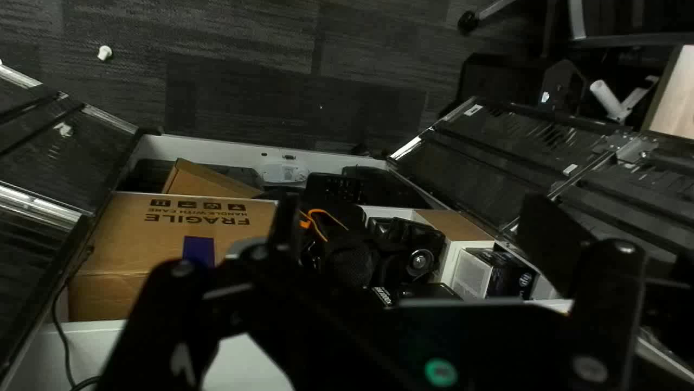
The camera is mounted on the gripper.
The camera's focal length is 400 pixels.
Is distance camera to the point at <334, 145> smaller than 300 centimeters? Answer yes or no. yes
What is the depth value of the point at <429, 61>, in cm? Depth: 160.0 centimeters.
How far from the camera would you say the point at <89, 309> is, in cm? That's 54.2 centimeters.
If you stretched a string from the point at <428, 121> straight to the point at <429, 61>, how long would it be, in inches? Best guess: 9.4 inches.
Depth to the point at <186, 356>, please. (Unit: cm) That's 7.9 centimeters.
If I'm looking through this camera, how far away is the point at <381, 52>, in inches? About 60.3 inches.
